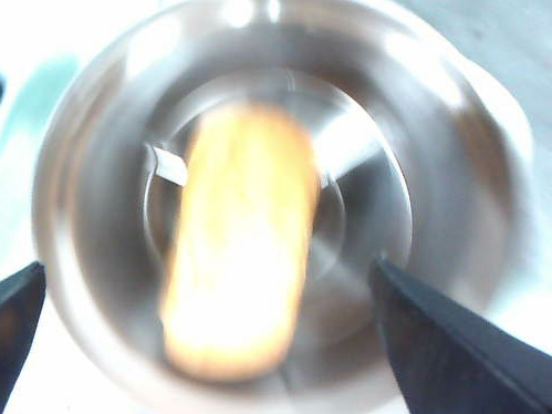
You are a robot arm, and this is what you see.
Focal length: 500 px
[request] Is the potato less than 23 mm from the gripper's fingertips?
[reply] No
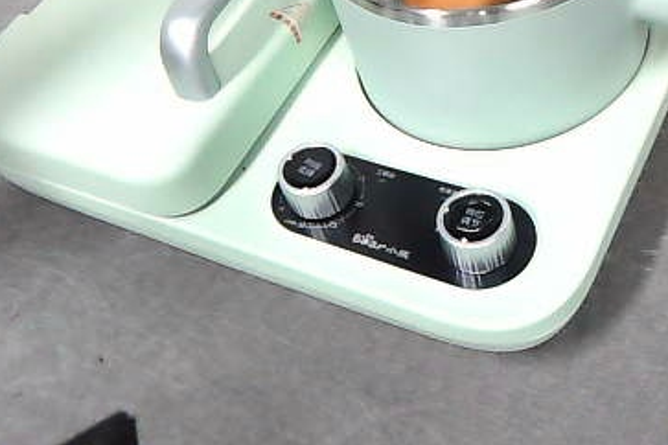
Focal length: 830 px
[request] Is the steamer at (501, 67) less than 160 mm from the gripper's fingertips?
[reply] No
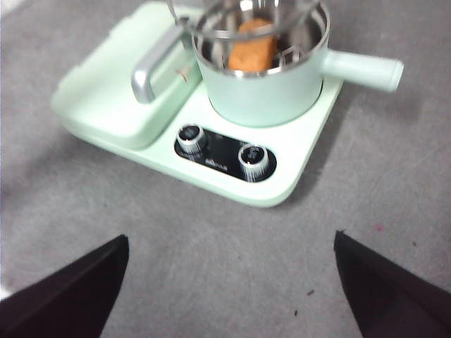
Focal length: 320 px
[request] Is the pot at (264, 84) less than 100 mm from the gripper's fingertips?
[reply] No
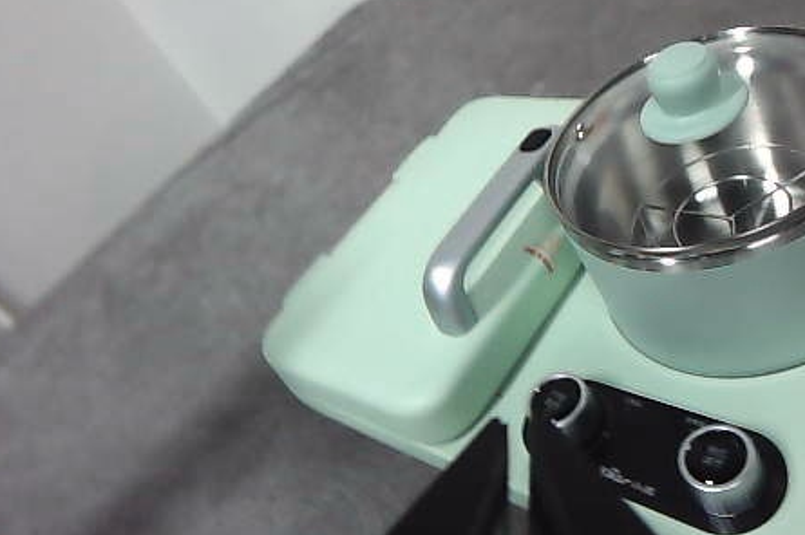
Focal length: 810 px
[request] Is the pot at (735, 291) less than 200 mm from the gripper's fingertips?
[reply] No
